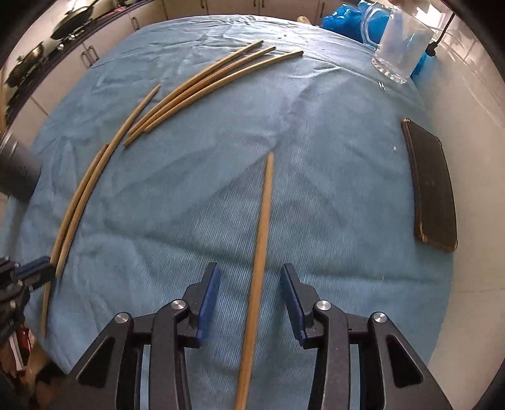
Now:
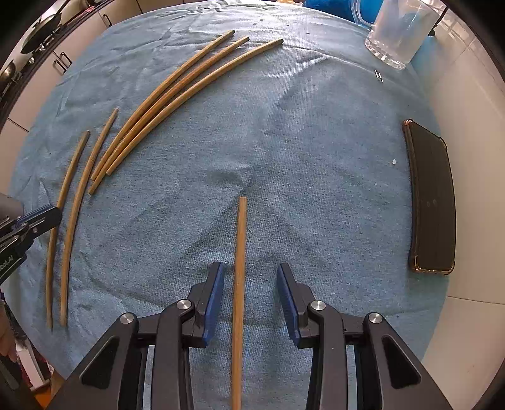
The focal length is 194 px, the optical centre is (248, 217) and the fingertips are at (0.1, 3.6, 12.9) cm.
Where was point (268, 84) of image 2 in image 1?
[291, 81]
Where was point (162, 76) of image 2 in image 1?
[201, 66]
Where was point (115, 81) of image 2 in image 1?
[156, 66]
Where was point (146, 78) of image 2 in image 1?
[187, 66]
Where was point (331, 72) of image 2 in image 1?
[342, 79]
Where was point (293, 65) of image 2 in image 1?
[311, 70]
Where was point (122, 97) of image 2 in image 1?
[164, 78]
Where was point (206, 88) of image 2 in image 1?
[241, 79]
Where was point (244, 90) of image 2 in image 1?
[272, 83]
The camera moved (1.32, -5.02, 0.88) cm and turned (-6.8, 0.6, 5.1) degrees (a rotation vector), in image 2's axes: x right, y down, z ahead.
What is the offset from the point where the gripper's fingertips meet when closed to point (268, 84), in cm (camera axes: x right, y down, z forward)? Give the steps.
Match in image 1: (291, 81)
Lens distortion: too large to triangulate
Depth by eye ≈ 13.5 cm
Right of the camera ≈ 1.6 cm
Down from the camera ≈ -11.2 cm
From the fingertips = (right, down, depth) - fingertips = (1.6, -11.2, 13.5) - (0.1, 3.6, 12.9) = (1.5, -14.8, 0.6) cm
If I closed now, would that point be between the fingertips? no
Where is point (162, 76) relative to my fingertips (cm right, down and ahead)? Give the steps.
Match in image 1: (201, 66)
Lens distortion: too large to triangulate
Depth by eye ≈ 14.0 cm
Right of the camera ≈ -8.6 cm
Down from the camera ≈ -14.1 cm
From the fingertips = (right, down, depth) - fingertips = (-8.6, -14.1, 14.0) - (0.1, 3.6, 12.9) = (-8.7, -17.7, 1.1) cm
If I closed now, would that point be between the fingertips? no
